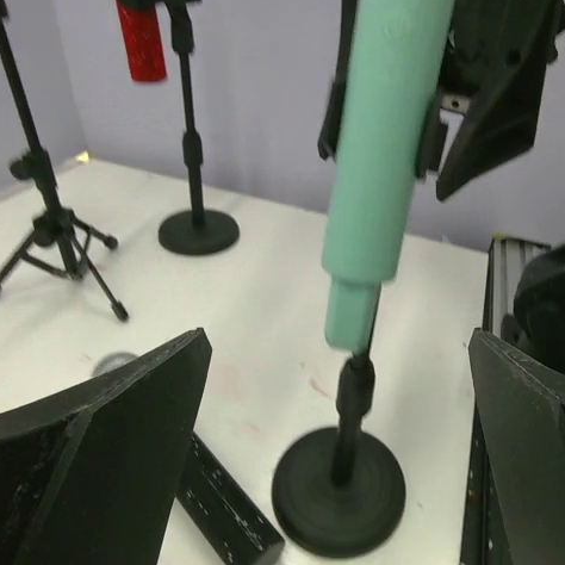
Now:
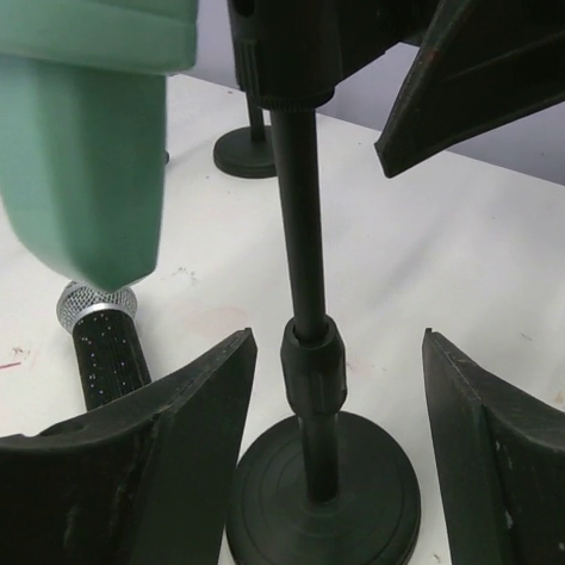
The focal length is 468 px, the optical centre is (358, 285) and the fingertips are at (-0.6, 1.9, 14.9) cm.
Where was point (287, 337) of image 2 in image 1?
[346, 369]
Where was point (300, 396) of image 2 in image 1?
[349, 408]
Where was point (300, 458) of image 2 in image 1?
[326, 456]
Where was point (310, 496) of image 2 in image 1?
[333, 482]
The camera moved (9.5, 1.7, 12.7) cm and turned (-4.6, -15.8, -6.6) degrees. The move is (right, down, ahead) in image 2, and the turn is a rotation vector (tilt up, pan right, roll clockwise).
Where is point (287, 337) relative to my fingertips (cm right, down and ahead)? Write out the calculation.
Same point in image 1: (346, 369)
Lens distortion: small
With the camera's turn undone = (346, 369) rotated by (4.6, 15.8, 6.6) degrees = (469, 338)
Disparity in x = 469 - 287 = 182 px
Pixels from centre = 469 - 358 = 111 px
Depth = (focal length × move right - pixels from centre × move ahead) / disparity = (468 × 9.5 - 111 × 12.7) / 182 = (4446 - 1409.7) / 182 = 3036.3 / 182 = 16.7 cm
Right of the camera = (x - centre x) × depth / focal length = (287 - 358) × 16.7 / 468 = -2.5 cm
Down from the camera = (y - centre y) × depth / focal length = (337 - 285) × 16.7 / 468 = 1.9 cm
Offset = (right, down, depth) - fingertips = (-2.5, 1.9, 16.7) - (-0.6, 1.9, 14.9) = (-1.9, 0.0, 1.8) cm
Between the fingers? maybe
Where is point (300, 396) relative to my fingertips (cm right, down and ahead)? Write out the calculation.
Same point in image 1: (349, 408)
Lens distortion: small
With the camera's turn undone = (349, 408) rotated by (4.6, 15.8, 6.6) degrees = (467, 377)
Disparity in x = 467 - 300 = 167 px
Pixels from centre = 467 - 358 = 109 px
Depth = (focal length × move right - pixels from centre × move ahead) / disparity = (468 × 9.5 - 109 × 12.7) / 167 = (4446 - 1384.3) / 167 = 3061.7 / 167 = 18.3 cm
Right of the camera = (x - centre x) × depth / focal length = (300 - 358) × 18.3 / 468 = -2.3 cm
Down from the camera = (y - centre y) × depth / focal length = (396 - 285) × 18.3 / 468 = 4.3 cm
Offset = (right, down, depth) - fingertips = (-2.3, 4.3, 18.3) - (-0.6, 1.9, 14.9) = (-1.7, 2.4, 3.4) cm
Between the fingers? no
